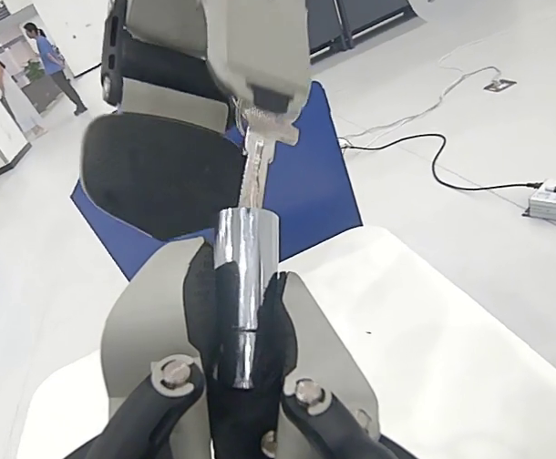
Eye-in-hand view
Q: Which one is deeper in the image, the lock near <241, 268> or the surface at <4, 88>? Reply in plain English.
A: When the surface at <4, 88> and the lock near <241, 268> are compared by camera distance, the farther is the surface at <4, 88>.
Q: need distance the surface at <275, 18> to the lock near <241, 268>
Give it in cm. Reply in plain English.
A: From the surface at <275, 18> to the lock near <241, 268> it is 6.3 cm.
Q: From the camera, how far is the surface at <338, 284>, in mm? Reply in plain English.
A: The range from the camera to the surface at <338, 284> is 595 mm.
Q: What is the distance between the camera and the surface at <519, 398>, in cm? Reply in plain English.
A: The range from the camera to the surface at <519, 398> is 37.5 cm.
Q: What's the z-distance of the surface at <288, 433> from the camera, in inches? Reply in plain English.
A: The estimated depth of the surface at <288, 433> from the camera is 3.2 in.
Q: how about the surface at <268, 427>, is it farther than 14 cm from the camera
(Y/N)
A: N
